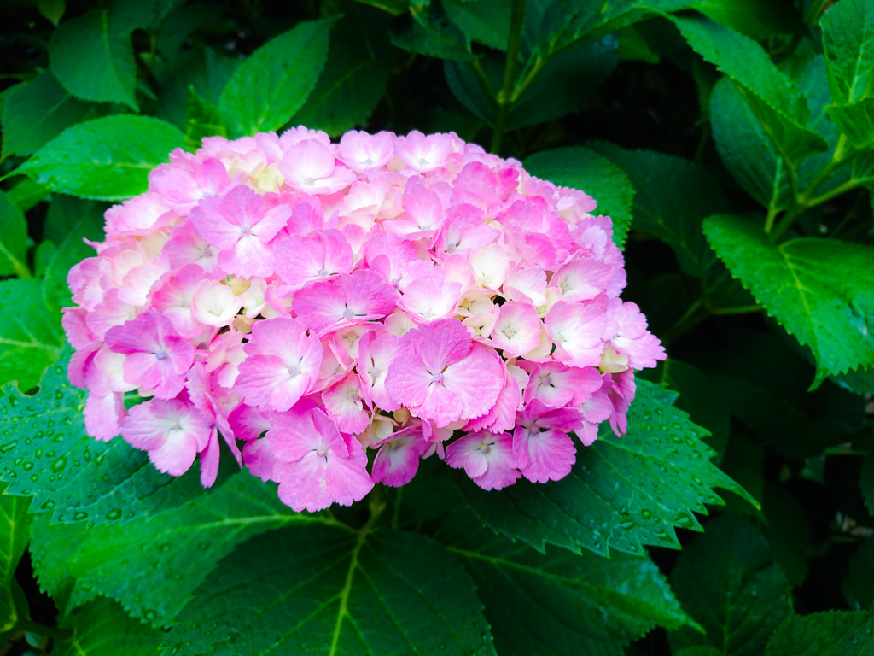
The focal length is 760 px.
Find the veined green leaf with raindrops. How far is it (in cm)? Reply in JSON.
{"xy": [617, 485], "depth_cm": 22.8}
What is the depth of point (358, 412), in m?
0.191
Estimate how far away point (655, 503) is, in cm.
22.4
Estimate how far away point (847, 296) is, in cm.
28.3
